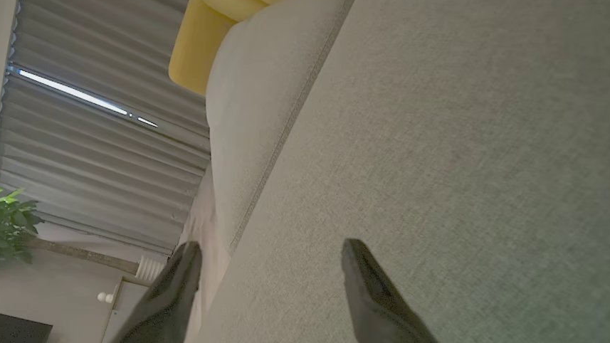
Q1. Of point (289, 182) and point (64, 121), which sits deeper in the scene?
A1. point (64, 121)

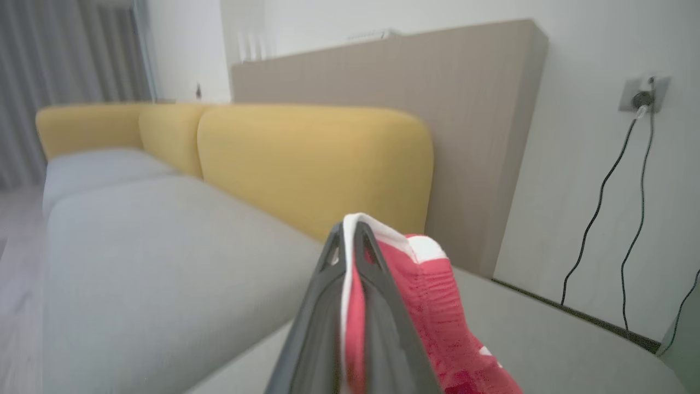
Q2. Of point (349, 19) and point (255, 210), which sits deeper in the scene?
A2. point (349, 19)

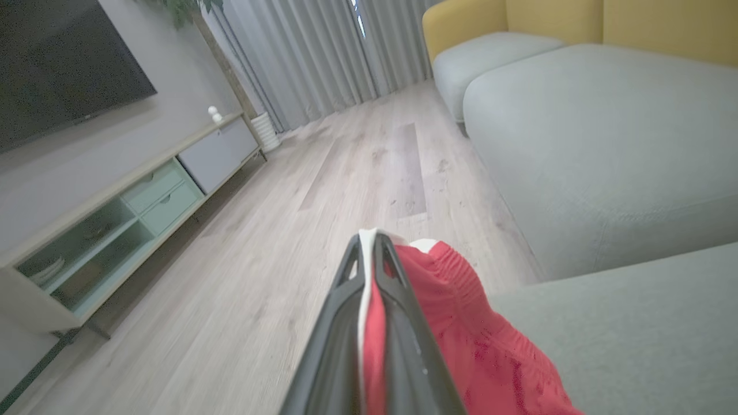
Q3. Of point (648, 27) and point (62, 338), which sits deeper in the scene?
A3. point (62, 338)

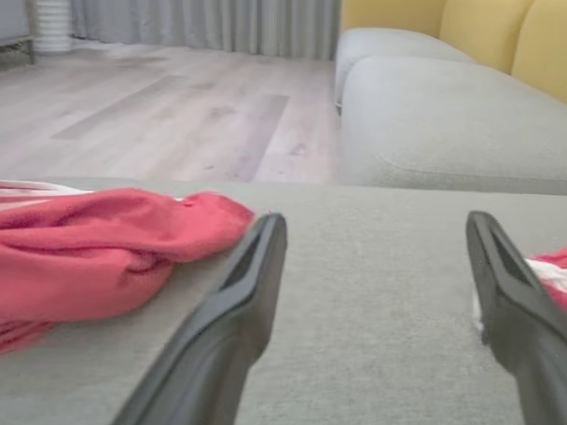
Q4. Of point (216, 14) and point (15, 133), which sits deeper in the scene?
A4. point (216, 14)

